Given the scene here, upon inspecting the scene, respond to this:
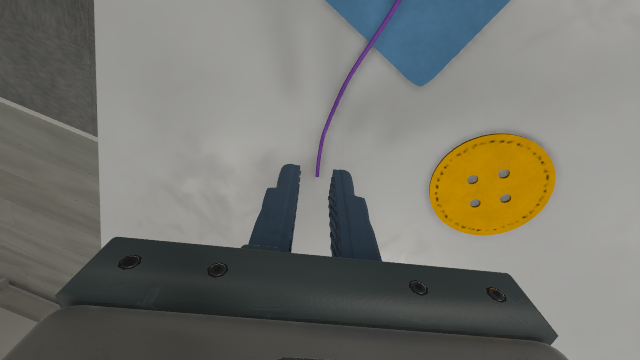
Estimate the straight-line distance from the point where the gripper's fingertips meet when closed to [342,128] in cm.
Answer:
4.7

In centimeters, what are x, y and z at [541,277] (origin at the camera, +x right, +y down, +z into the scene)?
(16.7, 7.4, 21.1)

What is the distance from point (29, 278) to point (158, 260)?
2.428 meters

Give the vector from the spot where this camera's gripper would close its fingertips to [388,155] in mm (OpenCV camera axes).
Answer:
(50, -18, 26)

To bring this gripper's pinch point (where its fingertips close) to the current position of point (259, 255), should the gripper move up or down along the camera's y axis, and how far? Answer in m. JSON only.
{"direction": "down", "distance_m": 0.019}

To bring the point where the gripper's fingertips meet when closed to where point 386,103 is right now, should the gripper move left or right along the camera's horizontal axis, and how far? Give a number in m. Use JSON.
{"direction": "right", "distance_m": 0.045}

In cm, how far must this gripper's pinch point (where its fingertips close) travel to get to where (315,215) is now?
6.4

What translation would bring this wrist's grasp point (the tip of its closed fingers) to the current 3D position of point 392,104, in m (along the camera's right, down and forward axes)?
(0.049, -0.049, 0.012)

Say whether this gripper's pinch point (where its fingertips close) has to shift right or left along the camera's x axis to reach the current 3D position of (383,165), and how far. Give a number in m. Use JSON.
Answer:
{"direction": "right", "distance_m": 0.047}

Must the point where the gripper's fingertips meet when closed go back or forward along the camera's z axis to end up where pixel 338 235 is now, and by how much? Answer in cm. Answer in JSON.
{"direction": "back", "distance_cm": 5.3}

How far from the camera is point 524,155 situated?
173mm

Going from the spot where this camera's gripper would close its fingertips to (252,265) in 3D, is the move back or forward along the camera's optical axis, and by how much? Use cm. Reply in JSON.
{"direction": "back", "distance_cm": 9.3}

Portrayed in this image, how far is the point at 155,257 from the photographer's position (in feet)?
0.227

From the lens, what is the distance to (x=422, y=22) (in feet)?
0.501

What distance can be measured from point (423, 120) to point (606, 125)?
10.1 cm

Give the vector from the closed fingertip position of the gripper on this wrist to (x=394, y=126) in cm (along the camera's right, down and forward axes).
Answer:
(5.1, -3.6, 1.7)

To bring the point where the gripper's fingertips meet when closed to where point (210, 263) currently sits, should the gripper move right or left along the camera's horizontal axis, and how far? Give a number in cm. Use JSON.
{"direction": "left", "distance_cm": 2.4}

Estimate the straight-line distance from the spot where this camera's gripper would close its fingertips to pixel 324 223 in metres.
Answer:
0.069

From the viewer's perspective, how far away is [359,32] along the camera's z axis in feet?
0.526

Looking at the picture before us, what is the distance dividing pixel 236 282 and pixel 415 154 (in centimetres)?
15.3
